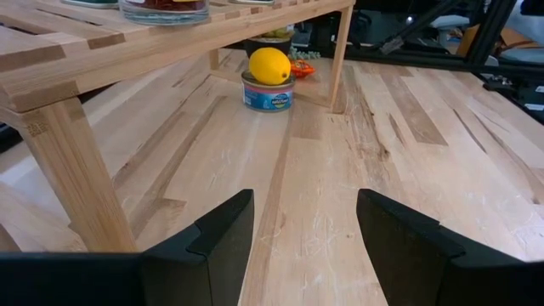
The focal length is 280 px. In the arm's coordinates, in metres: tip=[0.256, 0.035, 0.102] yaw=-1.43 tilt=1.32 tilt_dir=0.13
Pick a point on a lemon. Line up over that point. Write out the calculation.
Lemon: at (269, 60)
Spot straight below the gripper: below the picture
Offset right in the picture ≈ -0.016 m
Offset up in the picture ≈ 0.312 m
Picture right, in the arm's axes = (cos(yaw), sin(yaw)) = (cos(-1.43), sin(-1.43)) = (0.140, -0.990)
Picture up, in the arm's axes = (-sin(yaw), cos(yaw)) = (0.990, 0.140)
Move = offset right · picture right + offset up · picture up = -0.016 · (0.140, -0.990) + 0.312 · (0.990, 0.140) = (0.307, 0.060) m
New position = tip + move = (0.256, 0.035) + (0.307, 0.060) = (0.563, 0.095) m
Distance to move = √(0.307² + 0.060²) = 0.313 m
Lined up to begin with (within 0.02 m)? 0.313 ≥ 0.02, so no
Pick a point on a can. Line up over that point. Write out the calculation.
Can: at (267, 98)
Spot straight below the gripper: below the picture
Offset right in the picture ≈ -0.016 m
Offset up in the picture ≈ 0.305 m
Picture right, in the arm's axes = (cos(yaw), sin(yaw)) = (cos(-1.43), sin(-1.43)) = (0.140, -0.990)
Picture up, in the arm's axes = (-sin(yaw), cos(yaw)) = (0.990, 0.140)
Move = offset right · picture right + offset up · picture up = -0.016 · (0.140, -0.990) + 0.305 · (0.990, 0.140) = (0.300, 0.059) m
New position = tip + move = (0.256, 0.035) + (0.300, 0.059) = (0.556, 0.094) m
Distance to move = √(0.300² + 0.059²) = 0.306 m
Lined up to begin with (within 0.02 m)? 0.306 ≥ 0.02, so no
